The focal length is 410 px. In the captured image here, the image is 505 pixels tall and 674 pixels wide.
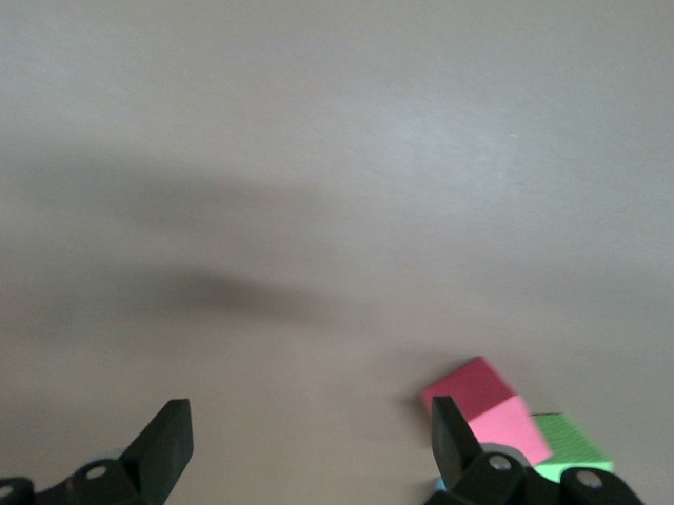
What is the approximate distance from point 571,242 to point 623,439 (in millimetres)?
193

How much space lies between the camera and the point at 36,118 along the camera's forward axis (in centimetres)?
27.6

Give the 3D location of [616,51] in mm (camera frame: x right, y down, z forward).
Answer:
(200, -147, 291)

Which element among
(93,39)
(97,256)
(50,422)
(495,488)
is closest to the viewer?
(495,488)

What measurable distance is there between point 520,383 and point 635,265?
5.24 inches

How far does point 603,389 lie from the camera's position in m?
0.35

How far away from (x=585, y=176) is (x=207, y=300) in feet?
0.99

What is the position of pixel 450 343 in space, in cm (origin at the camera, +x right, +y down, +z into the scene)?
(9.0, 7.3, 33.1)

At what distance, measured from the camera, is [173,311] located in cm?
31.0

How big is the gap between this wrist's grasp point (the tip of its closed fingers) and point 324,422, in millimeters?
191

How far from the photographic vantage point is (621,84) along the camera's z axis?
296mm

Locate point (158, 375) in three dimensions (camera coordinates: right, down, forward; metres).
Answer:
(-0.142, 0.095, 0.319)

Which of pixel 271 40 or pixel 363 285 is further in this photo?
pixel 363 285

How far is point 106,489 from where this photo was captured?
0.313 feet

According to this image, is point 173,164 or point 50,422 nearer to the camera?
point 173,164

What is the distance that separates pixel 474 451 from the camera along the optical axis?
114 millimetres

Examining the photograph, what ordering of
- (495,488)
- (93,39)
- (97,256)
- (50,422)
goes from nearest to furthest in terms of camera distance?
(495,488)
(93,39)
(97,256)
(50,422)

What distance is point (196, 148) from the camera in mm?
287

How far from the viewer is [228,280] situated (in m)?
0.31

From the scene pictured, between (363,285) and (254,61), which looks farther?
(363,285)

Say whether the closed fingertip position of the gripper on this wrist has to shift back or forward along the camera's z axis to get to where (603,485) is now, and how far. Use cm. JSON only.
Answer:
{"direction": "back", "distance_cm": 7.2}

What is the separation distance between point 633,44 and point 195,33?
0.31m

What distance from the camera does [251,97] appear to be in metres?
0.28

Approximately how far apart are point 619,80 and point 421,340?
0.798ft

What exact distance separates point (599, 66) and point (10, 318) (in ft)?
1.55

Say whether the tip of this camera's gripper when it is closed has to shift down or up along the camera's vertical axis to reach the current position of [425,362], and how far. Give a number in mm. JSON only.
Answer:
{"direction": "down", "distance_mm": 29}

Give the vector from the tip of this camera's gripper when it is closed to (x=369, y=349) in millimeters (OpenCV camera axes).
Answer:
(35, 17, 163)
